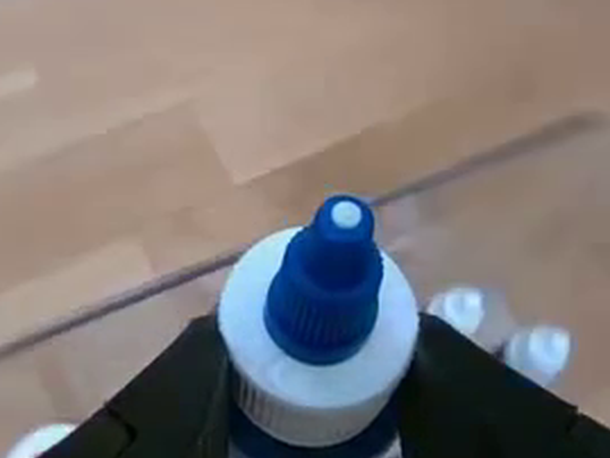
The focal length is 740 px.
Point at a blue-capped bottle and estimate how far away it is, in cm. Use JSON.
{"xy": [318, 302], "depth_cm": 8.4}
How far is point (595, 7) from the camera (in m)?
0.381
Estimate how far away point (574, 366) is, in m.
0.295
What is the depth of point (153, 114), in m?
0.325
